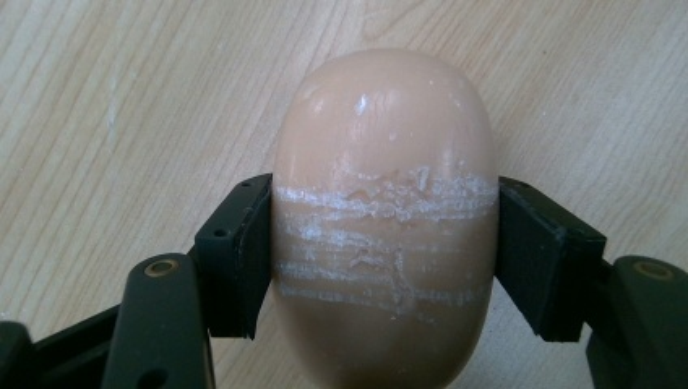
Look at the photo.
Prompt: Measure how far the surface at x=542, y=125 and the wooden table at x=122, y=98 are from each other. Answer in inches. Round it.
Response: ~5in.

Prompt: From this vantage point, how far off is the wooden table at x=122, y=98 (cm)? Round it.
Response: ~11cm.

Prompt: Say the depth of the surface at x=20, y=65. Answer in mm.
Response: ~114mm.

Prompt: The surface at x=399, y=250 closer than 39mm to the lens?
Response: No.

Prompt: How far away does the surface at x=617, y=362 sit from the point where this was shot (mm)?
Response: ~61mm.

